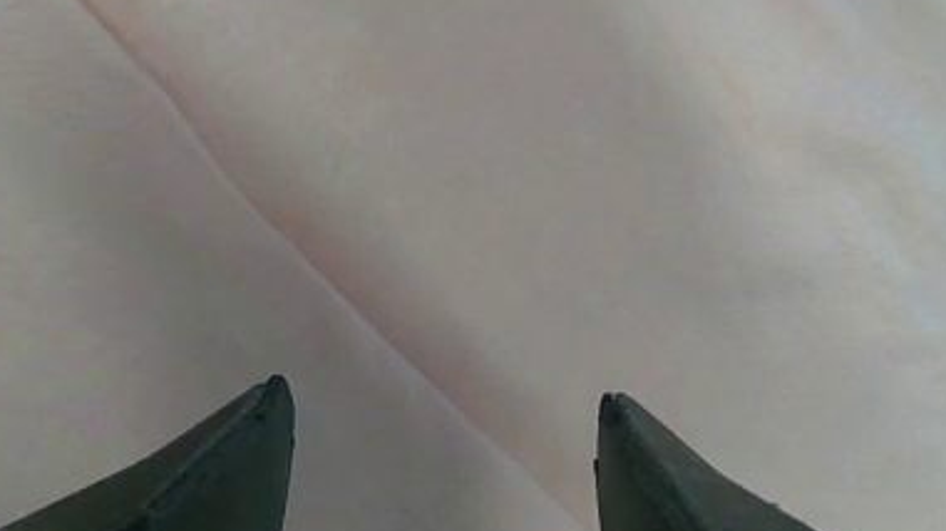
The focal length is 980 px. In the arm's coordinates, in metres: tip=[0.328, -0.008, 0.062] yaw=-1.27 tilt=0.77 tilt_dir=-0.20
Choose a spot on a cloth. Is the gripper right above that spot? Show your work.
Cloth: pixel (684, 68)
Going straight down, the gripper lands at: (345, 332)
Error right in the picture ≈ 0.076 m
Error up in the picture ≈ 0.053 m
Picture right, in the arm's axes = (cos(yaw), sin(yaw)) = (cos(-1.27), sin(-1.27)) = (0.296, -0.955)
Picture up, in the arm's axes = (-sin(yaw), cos(yaw)) = (0.955, 0.296)
Move = error right · picture right + error up · picture up = 0.076 · (0.296, -0.955) + 0.053 · (0.955, 0.296) = (0.073, -0.057) m
New position = tip + move = (0.328, -0.008) + (0.073, -0.057) = (0.401, -0.065) m
Distance to move = √(0.073² + (-0.057)²) = 0.093 m
Lined up (within 0.02 m)? 0.093 ≥ 0.02, so no
